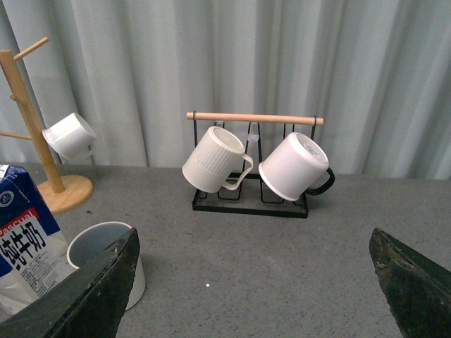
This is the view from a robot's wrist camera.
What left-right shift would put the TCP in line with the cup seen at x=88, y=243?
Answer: About 7.4in to the left.
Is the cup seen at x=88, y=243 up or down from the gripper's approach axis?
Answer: In the end effector's frame, pointing straight at the cup seen at x=88, y=243 requires the gripper to move down.
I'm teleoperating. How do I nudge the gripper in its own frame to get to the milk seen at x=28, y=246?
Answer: You'd move 8.5in to the left, 5.7in down and 5.4in forward.
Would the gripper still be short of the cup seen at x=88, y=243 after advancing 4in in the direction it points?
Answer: Yes
